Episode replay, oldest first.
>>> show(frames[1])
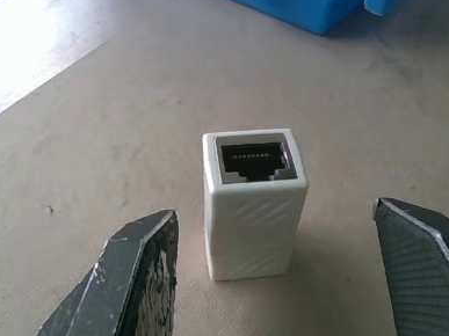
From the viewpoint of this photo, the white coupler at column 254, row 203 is 95 mm away.
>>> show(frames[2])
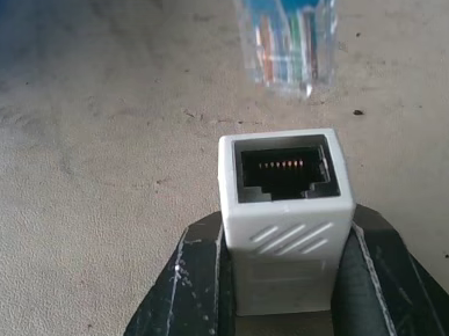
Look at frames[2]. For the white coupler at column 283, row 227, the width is 20 mm.
